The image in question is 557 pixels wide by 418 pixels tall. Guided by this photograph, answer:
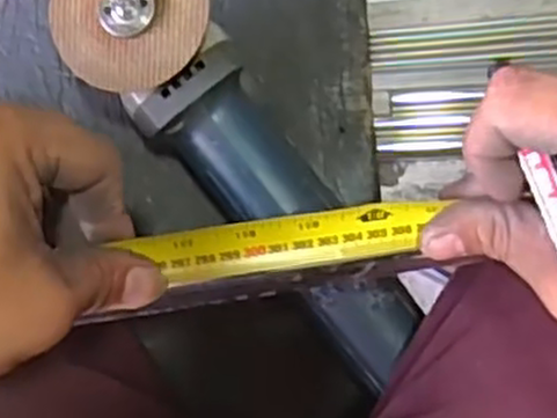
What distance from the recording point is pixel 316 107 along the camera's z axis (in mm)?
534

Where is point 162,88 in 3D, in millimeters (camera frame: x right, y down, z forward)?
(-64, -66, 466)

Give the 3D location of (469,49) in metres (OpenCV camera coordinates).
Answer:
(0.199, -0.167, 0.926)

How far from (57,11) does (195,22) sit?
2.94 inches

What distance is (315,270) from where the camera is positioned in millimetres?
349

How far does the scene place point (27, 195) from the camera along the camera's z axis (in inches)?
11.03

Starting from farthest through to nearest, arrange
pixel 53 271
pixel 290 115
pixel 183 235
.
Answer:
pixel 290 115
pixel 183 235
pixel 53 271

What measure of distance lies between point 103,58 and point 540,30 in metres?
0.598

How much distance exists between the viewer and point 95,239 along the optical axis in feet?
1.078

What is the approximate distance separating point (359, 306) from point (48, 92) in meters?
0.247

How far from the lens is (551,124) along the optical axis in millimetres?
275

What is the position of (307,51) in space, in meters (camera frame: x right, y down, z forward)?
(0.017, -0.097, 0.538)

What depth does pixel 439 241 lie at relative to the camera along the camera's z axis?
1.110ft

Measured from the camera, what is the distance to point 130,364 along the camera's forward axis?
1.520ft

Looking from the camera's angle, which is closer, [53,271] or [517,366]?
[53,271]

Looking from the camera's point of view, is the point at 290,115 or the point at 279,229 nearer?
the point at 279,229

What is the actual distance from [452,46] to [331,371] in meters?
0.520

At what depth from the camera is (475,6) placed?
91.5 cm

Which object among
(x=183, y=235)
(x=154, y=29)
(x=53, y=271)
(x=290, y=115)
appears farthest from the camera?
(x=290, y=115)

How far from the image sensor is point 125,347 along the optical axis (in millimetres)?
466

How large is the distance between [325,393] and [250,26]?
232 mm

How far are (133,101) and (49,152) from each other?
0.189 m
